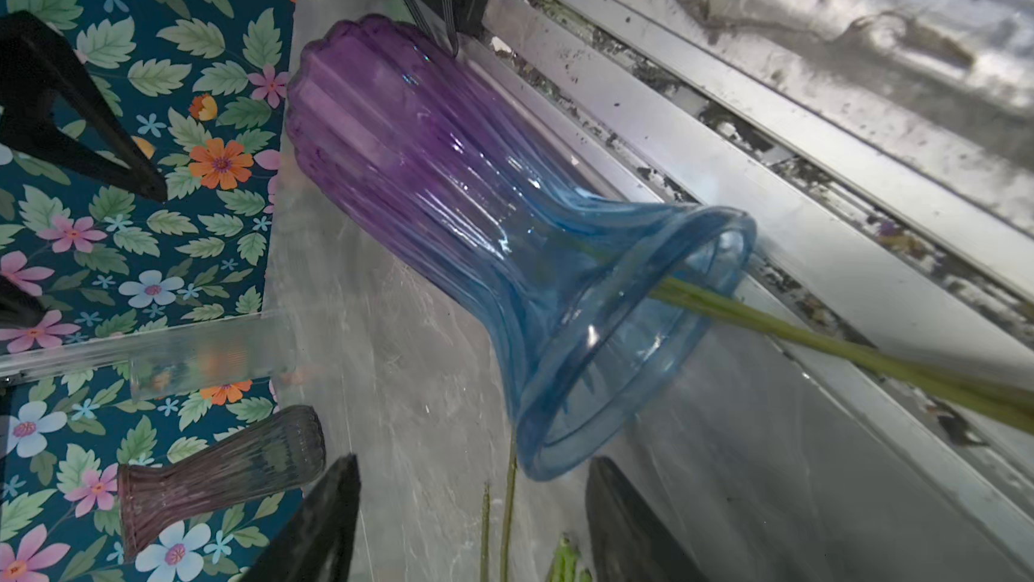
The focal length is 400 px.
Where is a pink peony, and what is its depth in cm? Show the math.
Position in the image: (71, 233)
Edge pixels: (54, 251), (89, 217)
Span in the image = sqrt((89 - 54)^2 + (251 - 217)^2) = 49 px
Actual span: about 7.3 cm
Depth = focal length * actual span / span in the image = 400 * 7.3 / 49 = 59.6 cm
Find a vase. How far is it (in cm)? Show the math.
Position in the image: (416, 148)
Edge pixels: (295, 153), (678, 368)
Span in the image = sqrt((678 - 295)^2 + (368 - 153)^2) = 439 px
Actual span: about 21.3 cm
Depth = focal length * actual span / span in the image = 400 * 21.3 / 439 = 19.4 cm
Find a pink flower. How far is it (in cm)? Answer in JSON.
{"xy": [15, 569], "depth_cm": 52.7}
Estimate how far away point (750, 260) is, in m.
0.145
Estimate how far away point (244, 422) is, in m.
0.752
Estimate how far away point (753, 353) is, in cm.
14.8
